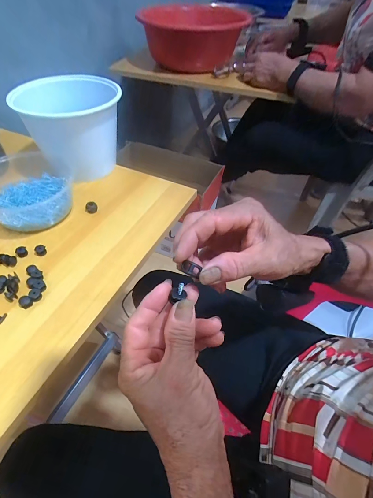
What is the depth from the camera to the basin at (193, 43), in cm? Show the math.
Edges: (135, 18), (252, 18)
Real size across the view ≈ 37.0 cm
Size in the image = 252 - 135 = 117 px
Focal length ≈ 250 px
Depth = focal length · real size / size in the image = 250 · 37.0 / 117 = 79.1 cm
